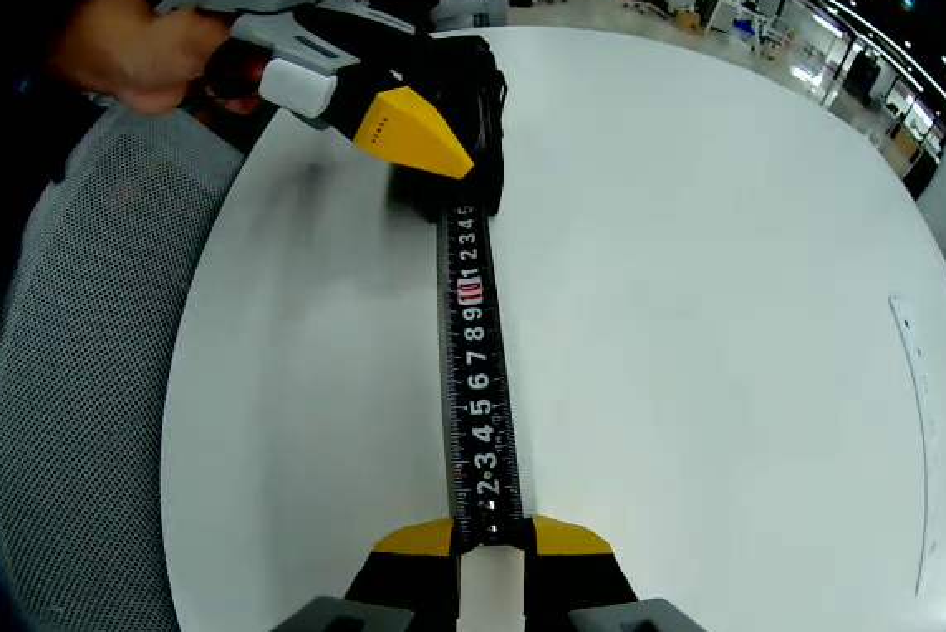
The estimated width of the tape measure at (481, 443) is 2.2 centimeters.
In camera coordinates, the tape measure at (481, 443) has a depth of 11.4 centimeters.
